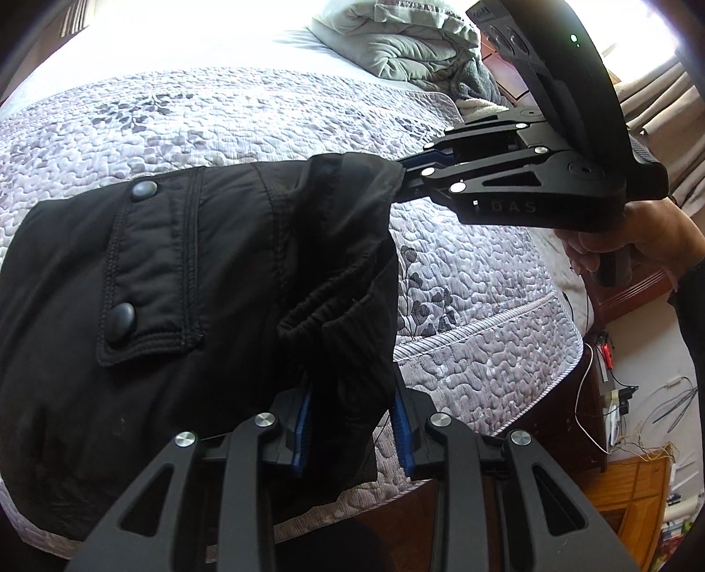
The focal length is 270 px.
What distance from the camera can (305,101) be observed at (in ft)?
1.243

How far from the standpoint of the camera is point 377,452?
203 millimetres

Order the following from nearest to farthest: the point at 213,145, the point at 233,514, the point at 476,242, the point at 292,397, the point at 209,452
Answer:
the point at 233,514
the point at 209,452
the point at 292,397
the point at 213,145
the point at 476,242

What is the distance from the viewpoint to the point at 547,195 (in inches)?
3.12

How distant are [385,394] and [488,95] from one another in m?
1.021

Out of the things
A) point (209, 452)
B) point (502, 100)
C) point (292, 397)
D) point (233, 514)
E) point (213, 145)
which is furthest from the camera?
point (502, 100)

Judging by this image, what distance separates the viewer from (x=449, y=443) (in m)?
0.065

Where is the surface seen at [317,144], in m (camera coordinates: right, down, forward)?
(-0.047, -0.209, 0.325)

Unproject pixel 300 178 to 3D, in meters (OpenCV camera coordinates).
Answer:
(-0.025, -0.057, 0.118)

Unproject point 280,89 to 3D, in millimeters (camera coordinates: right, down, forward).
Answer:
(-131, -384, 374)

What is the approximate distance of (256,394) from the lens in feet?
0.338

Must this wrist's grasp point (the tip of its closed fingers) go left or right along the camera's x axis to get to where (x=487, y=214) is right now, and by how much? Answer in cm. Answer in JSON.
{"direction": "right", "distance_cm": 5.8}

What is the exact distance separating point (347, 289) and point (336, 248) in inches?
0.95

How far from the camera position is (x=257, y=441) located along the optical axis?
65 mm

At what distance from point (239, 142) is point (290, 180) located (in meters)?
0.231

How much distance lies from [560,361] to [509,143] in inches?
18.05

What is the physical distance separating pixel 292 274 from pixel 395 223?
23.0 centimetres

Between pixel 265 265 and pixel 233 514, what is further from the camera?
pixel 265 265

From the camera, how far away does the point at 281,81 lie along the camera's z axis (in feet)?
1.275

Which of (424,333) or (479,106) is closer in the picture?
(424,333)

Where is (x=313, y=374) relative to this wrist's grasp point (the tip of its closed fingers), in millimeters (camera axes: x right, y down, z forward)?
(-13, -7, -38)

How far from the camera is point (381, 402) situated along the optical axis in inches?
3.80

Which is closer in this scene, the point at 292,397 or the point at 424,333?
the point at 292,397

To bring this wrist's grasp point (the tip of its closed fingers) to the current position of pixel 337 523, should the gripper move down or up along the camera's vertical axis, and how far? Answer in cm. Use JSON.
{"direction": "down", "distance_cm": 16.2}

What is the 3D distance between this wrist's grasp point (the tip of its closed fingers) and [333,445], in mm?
45

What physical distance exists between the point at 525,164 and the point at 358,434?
0.137 metres

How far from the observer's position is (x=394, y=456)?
8.19 inches
